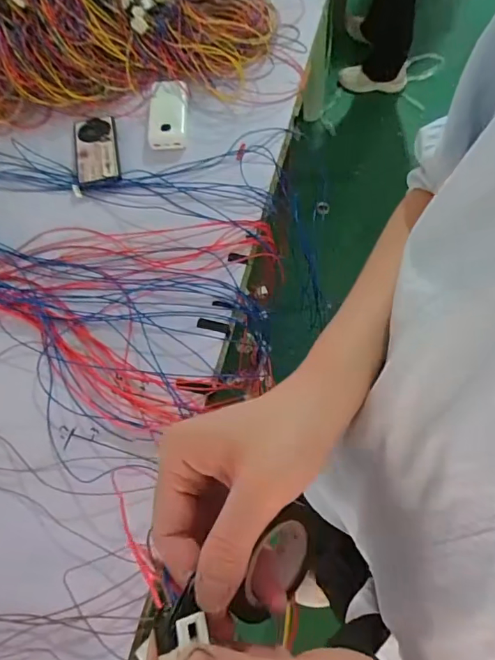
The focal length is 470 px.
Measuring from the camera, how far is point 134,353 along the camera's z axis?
0.668m

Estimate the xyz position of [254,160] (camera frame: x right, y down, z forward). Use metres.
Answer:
(0.013, -0.291, 0.801)

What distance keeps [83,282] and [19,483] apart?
0.297 m

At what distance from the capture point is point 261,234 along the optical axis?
75.6 centimetres

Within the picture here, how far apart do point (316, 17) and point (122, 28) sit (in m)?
0.391

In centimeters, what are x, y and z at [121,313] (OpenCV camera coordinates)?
(-18.7, -2.4, 69.3)

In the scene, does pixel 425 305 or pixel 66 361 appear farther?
pixel 66 361

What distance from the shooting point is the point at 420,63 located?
1.748 metres

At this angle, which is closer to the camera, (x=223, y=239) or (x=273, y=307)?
(x=223, y=239)

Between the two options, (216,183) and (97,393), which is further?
(216,183)

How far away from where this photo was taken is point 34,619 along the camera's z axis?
1.776ft

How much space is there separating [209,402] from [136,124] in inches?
20.64

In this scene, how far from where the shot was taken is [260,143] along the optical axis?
0.808m

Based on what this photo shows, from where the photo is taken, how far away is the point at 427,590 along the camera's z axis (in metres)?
0.214

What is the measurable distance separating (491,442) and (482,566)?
2.01 inches

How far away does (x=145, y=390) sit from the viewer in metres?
0.653

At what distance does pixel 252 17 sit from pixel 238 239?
1.550 ft

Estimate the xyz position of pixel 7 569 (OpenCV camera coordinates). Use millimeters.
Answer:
(-292, 291, 566)

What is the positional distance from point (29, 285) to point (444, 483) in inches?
26.65

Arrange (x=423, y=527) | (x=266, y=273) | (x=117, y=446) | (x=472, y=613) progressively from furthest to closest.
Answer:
(x=266, y=273) → (x=117, y=446) → (x=423, y=527) → (x=472, y=613)

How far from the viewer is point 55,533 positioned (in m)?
0.584

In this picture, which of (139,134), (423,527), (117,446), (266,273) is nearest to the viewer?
(423,527)

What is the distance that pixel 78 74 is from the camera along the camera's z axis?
0.845m
